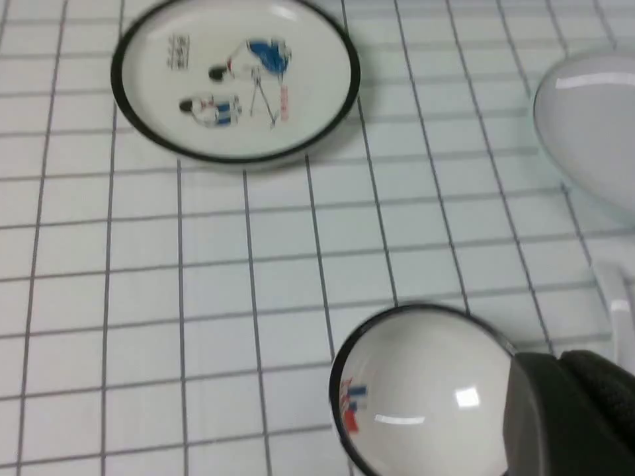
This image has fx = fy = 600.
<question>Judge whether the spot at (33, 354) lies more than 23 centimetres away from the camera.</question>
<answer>yes</answer>
